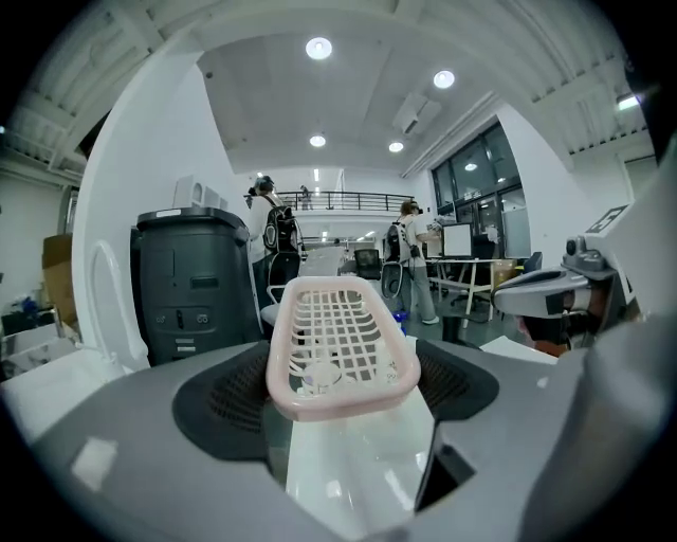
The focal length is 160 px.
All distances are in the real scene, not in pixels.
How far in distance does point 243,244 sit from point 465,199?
5919 millimetres

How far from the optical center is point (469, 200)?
156.14 inches

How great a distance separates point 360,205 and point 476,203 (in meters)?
4.033

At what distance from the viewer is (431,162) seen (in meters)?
4.891

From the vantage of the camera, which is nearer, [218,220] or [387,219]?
[218,220]

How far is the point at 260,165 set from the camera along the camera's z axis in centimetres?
529.9

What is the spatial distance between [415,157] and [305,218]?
5.045 metres

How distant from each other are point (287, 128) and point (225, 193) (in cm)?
376.5

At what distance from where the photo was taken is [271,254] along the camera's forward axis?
4.032 ft

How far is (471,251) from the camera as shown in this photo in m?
1.571

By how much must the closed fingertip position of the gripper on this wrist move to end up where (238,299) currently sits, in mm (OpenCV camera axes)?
(-496, 97, 564)

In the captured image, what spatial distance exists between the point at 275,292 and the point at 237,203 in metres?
2.584

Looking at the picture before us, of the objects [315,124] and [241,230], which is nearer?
[241,230]

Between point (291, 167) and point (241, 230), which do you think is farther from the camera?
point (291, 167)

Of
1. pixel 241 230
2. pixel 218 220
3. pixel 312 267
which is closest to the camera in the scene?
pixel 218 220

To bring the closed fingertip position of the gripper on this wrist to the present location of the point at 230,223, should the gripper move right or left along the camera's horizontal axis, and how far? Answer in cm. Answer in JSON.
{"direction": "left", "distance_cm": 51.9}

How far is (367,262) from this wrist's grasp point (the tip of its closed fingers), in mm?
2839

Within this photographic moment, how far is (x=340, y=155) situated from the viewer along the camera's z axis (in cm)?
535.4

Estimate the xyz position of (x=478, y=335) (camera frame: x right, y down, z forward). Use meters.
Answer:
(1.387, 0.684, 1.241)

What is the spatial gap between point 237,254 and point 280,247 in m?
0.563

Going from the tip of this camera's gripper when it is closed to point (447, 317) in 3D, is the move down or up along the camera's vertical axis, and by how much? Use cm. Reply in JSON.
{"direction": "down", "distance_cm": 5.2}

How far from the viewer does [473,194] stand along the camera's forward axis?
3.754 m

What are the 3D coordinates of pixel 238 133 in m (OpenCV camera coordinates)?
(-3.399, -4.430, 3.795)

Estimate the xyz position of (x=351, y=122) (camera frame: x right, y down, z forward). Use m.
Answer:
(0.336, -4.647, 4.044)

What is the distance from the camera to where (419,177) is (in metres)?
5.868

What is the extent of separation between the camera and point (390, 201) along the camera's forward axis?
20.438 feet

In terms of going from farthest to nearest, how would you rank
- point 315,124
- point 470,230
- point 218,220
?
point 315,124 > point 470,230 > point 218,220
